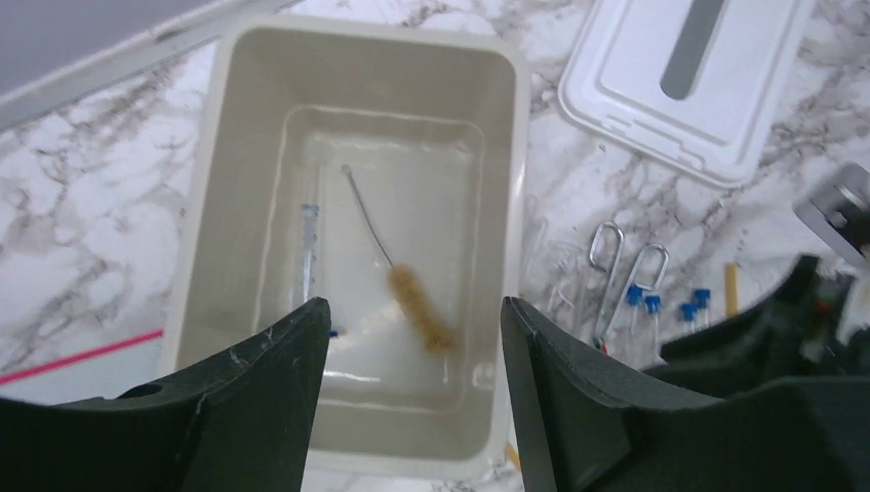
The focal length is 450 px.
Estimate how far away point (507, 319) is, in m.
0.137
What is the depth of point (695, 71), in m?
0.451
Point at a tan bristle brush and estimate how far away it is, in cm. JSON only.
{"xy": [403, 281], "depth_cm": 41.7}
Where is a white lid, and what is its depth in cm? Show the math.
Position in the image: (702, 128)
Endpoints: (582, 29), (777, 97)
Span in the image = √((777 − 582)² + (97 − 29)²) = 207 px
True span ≈ 21.2 cm
Distance from the camera = focal length × true span ÷ span in the image = 450 × 21.2 ÷ 207 = 46.1 cm
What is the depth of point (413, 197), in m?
0.430
